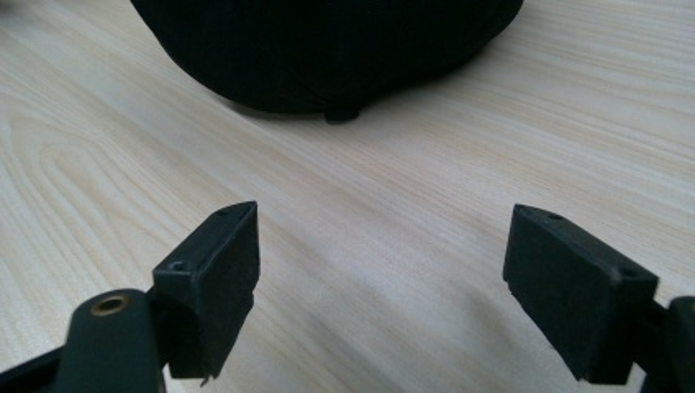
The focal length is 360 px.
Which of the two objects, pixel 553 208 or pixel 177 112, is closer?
pixel 553 208

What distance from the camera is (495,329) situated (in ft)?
0.355

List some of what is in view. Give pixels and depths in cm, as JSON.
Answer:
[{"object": "cap", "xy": [328, 49], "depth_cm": 13.4}]

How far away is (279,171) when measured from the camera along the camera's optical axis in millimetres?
155

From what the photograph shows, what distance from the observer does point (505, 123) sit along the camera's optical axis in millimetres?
159

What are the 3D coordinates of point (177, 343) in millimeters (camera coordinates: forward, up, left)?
(64, -27, 31)

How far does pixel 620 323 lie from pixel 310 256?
9.0cm

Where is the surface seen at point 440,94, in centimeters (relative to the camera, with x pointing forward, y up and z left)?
(17.4, 5.0, -4.6)

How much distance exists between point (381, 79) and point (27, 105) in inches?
8.08

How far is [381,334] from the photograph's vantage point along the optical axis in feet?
0.362

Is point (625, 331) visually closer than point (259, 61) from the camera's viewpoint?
Yes

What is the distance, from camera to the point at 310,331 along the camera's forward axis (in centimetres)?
11.3

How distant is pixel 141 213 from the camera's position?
0.486 ft

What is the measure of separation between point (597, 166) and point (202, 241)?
0.148m

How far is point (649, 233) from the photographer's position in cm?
12.2

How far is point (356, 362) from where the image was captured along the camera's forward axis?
0.106 m

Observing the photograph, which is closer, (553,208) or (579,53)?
(553,208)

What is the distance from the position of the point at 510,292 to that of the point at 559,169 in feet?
0.195
